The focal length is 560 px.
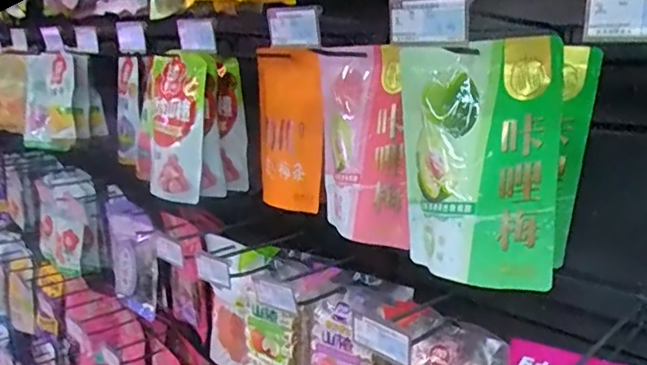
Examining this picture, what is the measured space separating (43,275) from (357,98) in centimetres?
118.6

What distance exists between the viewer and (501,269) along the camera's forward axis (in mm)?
558

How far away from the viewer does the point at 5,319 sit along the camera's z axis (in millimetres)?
1916

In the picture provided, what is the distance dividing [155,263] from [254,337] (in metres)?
0.365

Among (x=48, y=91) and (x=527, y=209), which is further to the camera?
(x=48, y=91)

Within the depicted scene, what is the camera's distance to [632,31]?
37.8 centimetres

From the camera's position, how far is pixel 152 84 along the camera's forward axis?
1.004m

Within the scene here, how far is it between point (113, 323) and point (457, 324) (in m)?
0.928

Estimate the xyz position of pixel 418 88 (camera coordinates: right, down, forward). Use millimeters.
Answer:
(104, -103, 606)

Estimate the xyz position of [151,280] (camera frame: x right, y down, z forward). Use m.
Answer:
(-0.360, 0.205, 1.162)

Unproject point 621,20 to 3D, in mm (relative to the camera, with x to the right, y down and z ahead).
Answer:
(204, -111, 381)

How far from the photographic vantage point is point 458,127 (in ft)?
1.868

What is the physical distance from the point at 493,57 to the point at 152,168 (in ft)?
2.082

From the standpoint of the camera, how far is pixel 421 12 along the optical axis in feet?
1.593

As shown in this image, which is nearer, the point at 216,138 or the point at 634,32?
the point at 634,32

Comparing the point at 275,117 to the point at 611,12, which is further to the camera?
the point at 275,117

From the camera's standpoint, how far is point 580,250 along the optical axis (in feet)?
2.341

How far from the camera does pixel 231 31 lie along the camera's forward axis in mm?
888

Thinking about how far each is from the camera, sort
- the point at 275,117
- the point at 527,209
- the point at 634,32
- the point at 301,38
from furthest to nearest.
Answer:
the point at 275,117, the point at 301,38, the point at 527,209, the point at 634,32

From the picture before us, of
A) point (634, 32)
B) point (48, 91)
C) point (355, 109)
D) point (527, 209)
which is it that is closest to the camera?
point (634, 32)

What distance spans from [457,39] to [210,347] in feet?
2.571

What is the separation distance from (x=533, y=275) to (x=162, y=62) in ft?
2.082

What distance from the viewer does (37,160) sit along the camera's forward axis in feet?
5.125
